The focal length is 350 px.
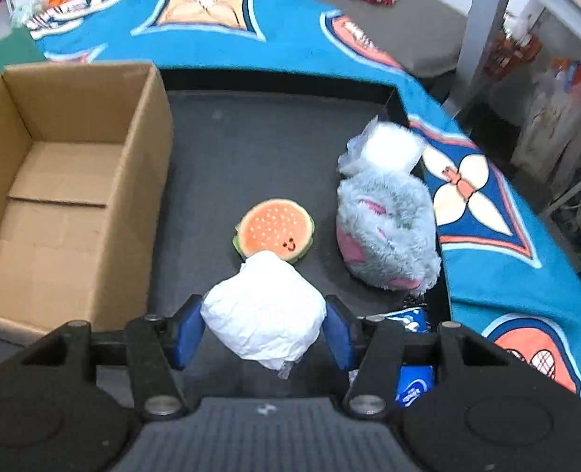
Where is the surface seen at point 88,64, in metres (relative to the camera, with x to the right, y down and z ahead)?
(-0.152, -0.129, 0.210)

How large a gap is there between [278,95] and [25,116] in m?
0.259

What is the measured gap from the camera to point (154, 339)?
86 mm

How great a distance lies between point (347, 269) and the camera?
283mm

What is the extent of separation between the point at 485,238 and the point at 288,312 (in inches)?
11.32

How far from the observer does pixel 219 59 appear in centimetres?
37.7

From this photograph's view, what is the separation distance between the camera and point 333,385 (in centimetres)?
24.1

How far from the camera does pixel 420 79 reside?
47.6cm

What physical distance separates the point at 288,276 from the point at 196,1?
1.611 ft

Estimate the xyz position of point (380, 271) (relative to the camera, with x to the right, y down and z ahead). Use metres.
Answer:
(0.065, 0.026, 0.245)

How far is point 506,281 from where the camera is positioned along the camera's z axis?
0.306 metres

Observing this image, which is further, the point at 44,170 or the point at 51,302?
the point at 44,170

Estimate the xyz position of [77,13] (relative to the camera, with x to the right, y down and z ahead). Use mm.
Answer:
(-328, -347, 389)

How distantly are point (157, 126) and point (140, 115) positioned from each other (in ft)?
0.117

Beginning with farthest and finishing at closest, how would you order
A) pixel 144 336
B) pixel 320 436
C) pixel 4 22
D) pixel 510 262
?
pixel 4 22
pixel 510 262
pixel 144 336
pixel 320 436

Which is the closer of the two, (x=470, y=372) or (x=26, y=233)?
(x=470, y=372)

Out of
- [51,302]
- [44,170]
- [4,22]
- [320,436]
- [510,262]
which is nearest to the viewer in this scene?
[320,436]

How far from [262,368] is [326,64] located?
35.3 cm

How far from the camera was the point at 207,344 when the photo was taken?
0.239 m

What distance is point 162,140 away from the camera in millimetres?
245

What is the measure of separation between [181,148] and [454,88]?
0.569 metres

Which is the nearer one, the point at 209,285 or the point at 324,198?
the point at 209,285

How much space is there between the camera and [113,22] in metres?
0.386
